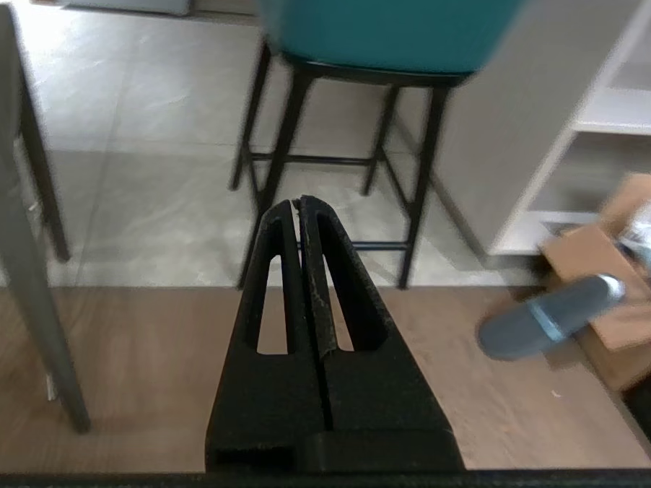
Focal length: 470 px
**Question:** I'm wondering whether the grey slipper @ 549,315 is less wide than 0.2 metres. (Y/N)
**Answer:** Y.

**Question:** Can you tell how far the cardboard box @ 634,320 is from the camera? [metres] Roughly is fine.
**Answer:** 0.89 metres.

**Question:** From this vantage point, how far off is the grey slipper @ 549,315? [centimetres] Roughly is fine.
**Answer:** 96 centimetres.

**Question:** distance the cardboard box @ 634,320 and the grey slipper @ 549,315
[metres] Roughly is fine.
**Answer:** 0.14 metres.

